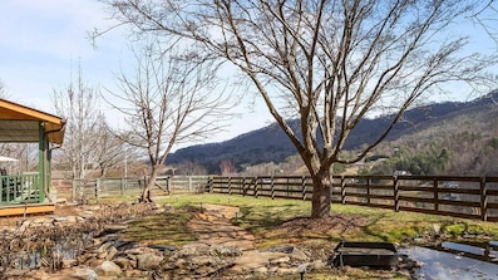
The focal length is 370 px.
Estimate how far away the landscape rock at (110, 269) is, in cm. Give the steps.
Edges: (95, 268), (121, 270)
Real span ~ 36.5 cm
Span in pixels = sqrt((121 - 95)**2 + (270 - 268)**2) = 26 px
Depth = focal length * real span / span in pixels = 370 * 36.5 / 26 = 519.4 cm
